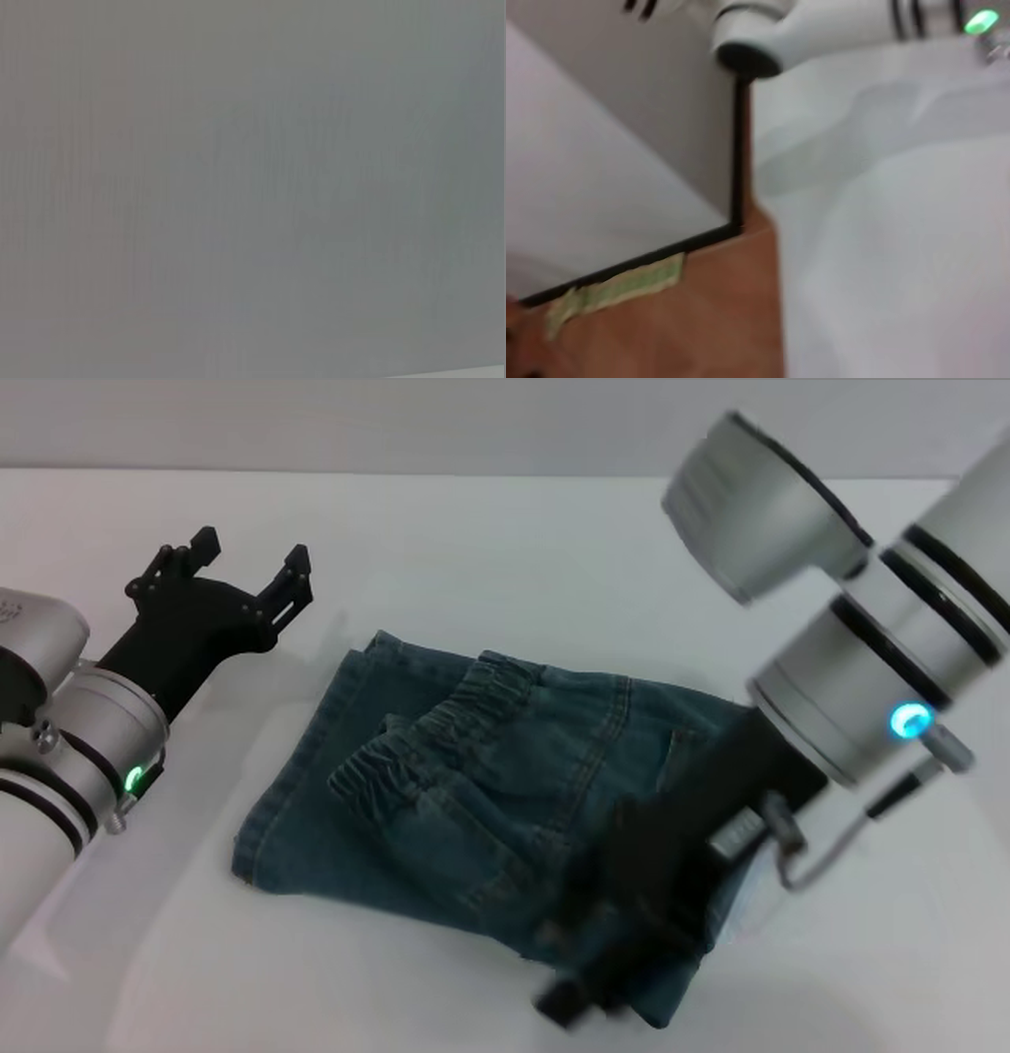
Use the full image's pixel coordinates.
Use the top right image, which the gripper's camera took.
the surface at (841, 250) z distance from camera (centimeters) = 36
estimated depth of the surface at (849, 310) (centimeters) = 33
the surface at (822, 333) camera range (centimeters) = 33
